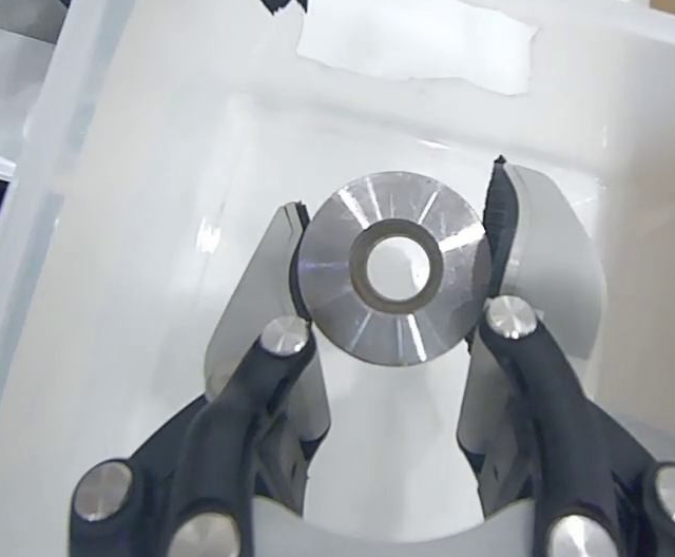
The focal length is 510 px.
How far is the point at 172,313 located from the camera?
0.21m

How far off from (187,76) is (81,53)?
0.09 metres

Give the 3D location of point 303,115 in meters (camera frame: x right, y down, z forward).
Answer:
(-0.016, -0.068, 0.211)

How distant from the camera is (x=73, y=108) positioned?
0.388 feet

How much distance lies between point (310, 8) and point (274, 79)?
0.191 ft

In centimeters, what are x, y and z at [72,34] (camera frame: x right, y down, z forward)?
(-6.2, -5.6, 11.8)

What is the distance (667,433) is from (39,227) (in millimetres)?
184

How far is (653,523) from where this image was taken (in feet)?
0.22

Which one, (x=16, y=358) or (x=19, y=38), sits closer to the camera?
(x=16, y=358)

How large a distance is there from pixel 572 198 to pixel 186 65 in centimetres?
17.1

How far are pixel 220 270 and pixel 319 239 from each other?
10.8 centimetres

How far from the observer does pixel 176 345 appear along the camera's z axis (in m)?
0.21

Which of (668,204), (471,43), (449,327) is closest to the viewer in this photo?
(449,327)

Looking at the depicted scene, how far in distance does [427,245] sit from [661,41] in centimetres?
8.8

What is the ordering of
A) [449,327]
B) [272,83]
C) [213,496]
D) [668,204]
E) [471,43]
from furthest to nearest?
1. [272,83]
2. [668,204]
3. [471,43]
4. [449,327]
5. [213,496]

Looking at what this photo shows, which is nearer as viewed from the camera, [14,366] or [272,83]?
[14,366]

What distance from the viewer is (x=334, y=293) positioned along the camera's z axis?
109mm

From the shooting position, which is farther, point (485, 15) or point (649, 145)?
point (649, 145)

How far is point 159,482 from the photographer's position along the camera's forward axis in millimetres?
83

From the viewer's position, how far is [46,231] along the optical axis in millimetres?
121

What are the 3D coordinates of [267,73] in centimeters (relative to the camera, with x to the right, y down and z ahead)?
(-2.9, -8.1, 19.7)

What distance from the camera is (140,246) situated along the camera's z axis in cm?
20.9

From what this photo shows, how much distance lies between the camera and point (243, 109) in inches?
8.34
